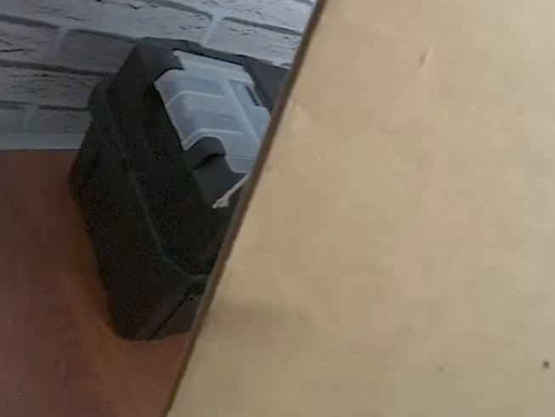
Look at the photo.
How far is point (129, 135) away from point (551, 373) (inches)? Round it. approximately 15 inches
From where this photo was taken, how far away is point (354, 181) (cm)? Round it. approximately 11 centimeters
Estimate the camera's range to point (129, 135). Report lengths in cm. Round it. approximately 48 centimeters
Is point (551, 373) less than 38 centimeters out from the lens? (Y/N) Y
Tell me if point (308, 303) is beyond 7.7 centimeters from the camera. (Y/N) Y
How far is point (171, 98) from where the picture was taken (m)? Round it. approximately 0.45 meters
